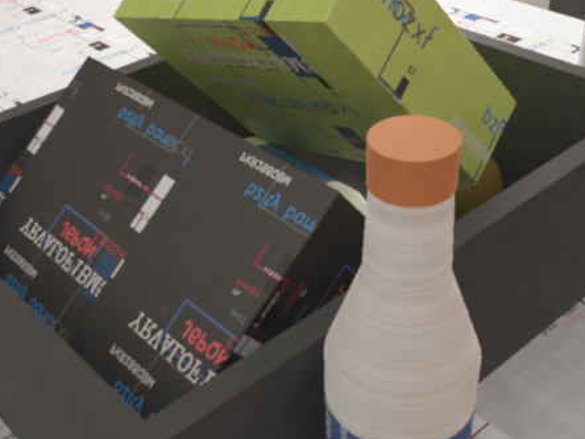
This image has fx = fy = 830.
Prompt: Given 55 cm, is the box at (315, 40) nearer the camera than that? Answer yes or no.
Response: Yes

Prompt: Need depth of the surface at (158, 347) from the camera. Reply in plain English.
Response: It's roughly 40.8 cm from the lens.

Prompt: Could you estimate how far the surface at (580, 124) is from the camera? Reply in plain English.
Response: Depth: 56.1 cm.

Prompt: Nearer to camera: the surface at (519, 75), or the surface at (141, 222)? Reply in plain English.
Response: That's the surface at (141, 222).

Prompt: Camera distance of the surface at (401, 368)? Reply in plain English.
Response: Depth: 29.2 cm.

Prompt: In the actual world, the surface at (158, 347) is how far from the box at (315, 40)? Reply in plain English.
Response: My estimate is 17.2 cm.

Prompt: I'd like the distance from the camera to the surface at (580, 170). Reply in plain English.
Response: 46.1 cm.

